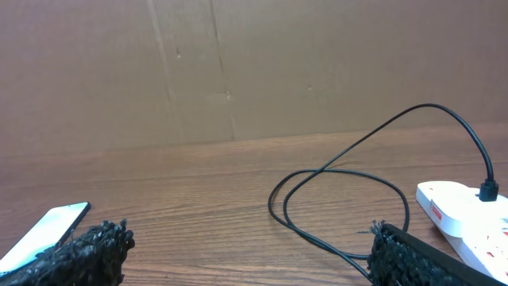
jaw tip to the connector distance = 295 millimeters
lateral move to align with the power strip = right: 219 millimeters
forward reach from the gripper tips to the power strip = 131 millimeters
